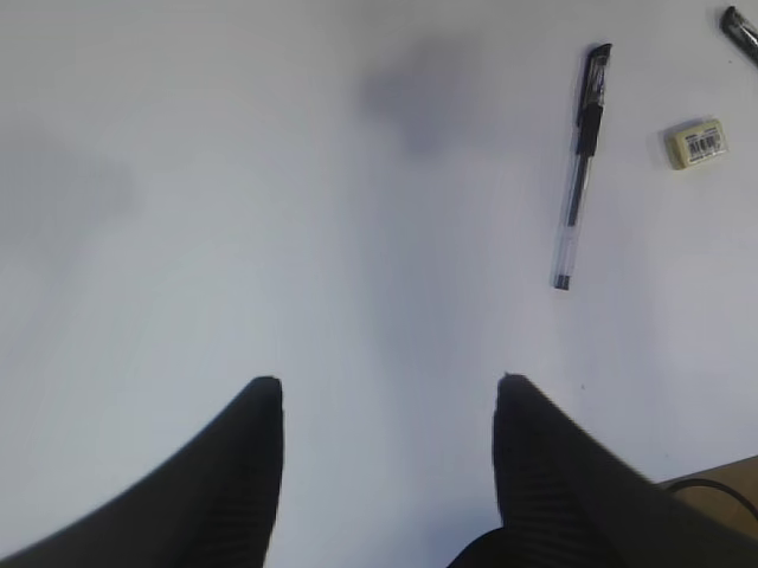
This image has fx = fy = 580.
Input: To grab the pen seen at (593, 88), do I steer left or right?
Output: Easy: right.
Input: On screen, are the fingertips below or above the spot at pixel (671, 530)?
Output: In the image, the fingertips are above the spot at pixel (671, 530).
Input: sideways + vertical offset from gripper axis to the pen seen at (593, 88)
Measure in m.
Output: The in-plane displacement from the gripper axis to the pen seen at (593, 88) amounts to 0.125 m to the right and 0.045 m up.
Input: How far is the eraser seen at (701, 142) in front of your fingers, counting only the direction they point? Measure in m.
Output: That'd be 0.267 m.
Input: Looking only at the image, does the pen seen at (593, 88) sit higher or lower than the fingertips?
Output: The pen seen at (593, 88) is higher in the image.
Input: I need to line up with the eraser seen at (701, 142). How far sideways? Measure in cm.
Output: For the eraser seen at (701, 142): 19.5 cm to the right.
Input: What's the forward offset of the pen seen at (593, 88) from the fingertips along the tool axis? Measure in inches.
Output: 10.6 in or so.
